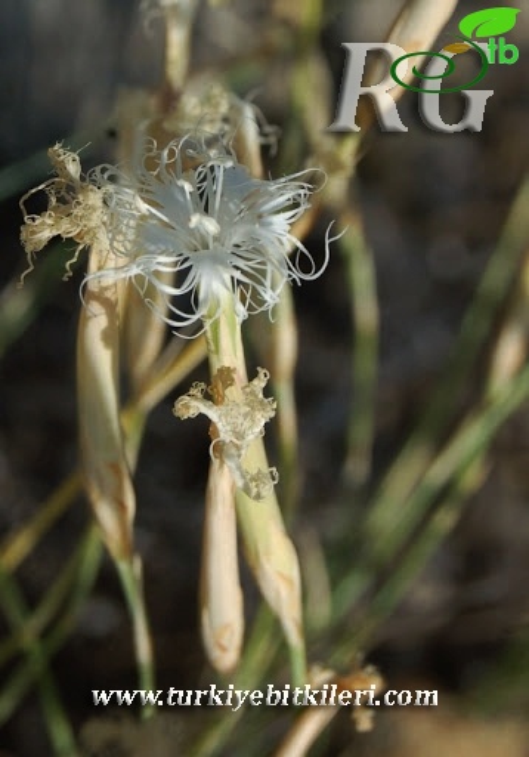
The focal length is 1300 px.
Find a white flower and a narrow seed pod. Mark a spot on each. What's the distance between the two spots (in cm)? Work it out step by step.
White flower: at (207, 232), depth: about 10.7 cm
Narrow seed pod: at (104, 411), depth: about 11.0 cm
Difference in the image plane: about 1.7 cm
Depth difference = 11.0 - 10.7 = 0.3 cm
Distance = sqrt(difference in the image plane^2 + depth difference^2) = sqrt(1.7^2 + 0.3^2) = 1.7 cm
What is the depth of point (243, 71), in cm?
12.8
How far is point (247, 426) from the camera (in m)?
0.104
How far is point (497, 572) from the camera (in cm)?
14.8
